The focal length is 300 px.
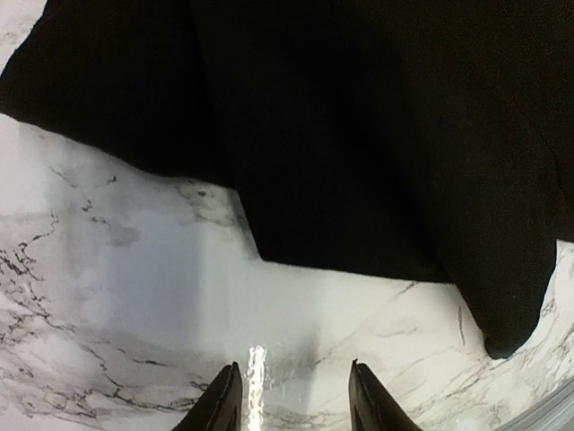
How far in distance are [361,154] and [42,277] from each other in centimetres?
13.1

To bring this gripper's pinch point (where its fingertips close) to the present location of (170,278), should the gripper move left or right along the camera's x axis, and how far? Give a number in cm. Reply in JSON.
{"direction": "left", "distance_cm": 4.5}

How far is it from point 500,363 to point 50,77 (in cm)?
29.0

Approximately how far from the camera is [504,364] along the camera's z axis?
0.537 ft

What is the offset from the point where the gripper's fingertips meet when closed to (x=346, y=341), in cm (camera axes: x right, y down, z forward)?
(2.3, -0.1, 3.1)

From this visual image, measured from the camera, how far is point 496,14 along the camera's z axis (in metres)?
0.12

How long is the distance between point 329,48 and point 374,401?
0.11m

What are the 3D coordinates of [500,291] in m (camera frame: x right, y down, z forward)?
(0.098, 0.033, 0.117)

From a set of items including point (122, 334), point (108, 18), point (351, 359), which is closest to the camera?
point (108, 18)

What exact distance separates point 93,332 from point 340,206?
10.8 centimetres

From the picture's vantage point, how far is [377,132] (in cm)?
10.0

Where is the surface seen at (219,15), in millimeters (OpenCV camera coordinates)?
(-25, -69, 84)

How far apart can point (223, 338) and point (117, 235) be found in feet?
0.18

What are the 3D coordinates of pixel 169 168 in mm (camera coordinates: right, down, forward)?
(-42, -18, 95)

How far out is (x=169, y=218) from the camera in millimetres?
100

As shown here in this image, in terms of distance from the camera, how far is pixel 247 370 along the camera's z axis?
0.374ft

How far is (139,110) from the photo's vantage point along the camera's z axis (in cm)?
8.6

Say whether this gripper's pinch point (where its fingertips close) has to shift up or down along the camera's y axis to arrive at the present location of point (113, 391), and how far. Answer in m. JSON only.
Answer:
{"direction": "down", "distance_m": 0.020}

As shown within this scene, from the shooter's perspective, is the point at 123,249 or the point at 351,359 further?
the point at 351,359

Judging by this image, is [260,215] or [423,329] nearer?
[260,215]

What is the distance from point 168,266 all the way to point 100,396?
0.07 m

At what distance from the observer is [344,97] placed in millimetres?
97

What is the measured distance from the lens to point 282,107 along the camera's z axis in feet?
0.31

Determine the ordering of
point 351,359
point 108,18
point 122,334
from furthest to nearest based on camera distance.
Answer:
point 351,359 → point 122,334 → point 108,18

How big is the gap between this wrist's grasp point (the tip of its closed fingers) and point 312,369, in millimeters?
32

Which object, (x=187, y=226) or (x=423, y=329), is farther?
(x=423, y=329)

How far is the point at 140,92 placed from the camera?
8.5 centimetres
